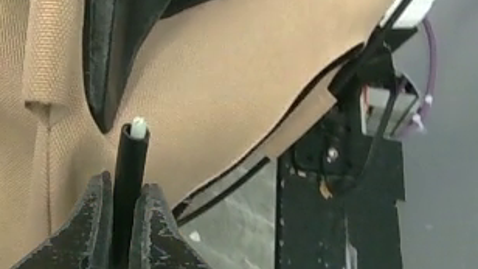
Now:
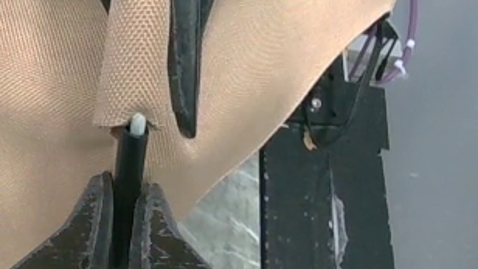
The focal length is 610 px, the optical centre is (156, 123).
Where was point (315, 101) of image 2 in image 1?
[332, 152]
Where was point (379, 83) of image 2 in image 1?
[395, 136]
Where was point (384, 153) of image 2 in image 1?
[399, 204]
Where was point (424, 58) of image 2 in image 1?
[444, 117]
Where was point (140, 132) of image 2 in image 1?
moved
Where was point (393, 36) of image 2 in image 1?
[412, 93]
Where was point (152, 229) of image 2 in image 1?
on the gripper
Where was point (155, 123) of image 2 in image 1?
moved
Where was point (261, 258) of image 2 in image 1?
out of view
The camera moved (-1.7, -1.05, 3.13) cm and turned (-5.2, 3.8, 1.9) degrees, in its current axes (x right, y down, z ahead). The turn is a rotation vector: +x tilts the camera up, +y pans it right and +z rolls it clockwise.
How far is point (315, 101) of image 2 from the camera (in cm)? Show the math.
In image 1: (332, 152)
Lens distortion: small
Without the rotation = (332, 152) rotated by (5.2, -3.8, -1.9) degrees = (289, 91)
Parallax in x = 289 − 315 = -26 px
Pixels from centre = 289 − 156 = 133 px
Depth = (focal length × move right − pixels from centre × move ahead) ÷ parallax = (610 × (-1.7) − 133 × 3.13) ÷ (-26) = (-1037 − 416.29) ÷ (-26) = -1453.29 ÷ (-26) = 55.9 cm
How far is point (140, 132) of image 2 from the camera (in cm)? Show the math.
In image 1: it moved, so can't triangulate
Depth by eye ≈ 12.9 cm
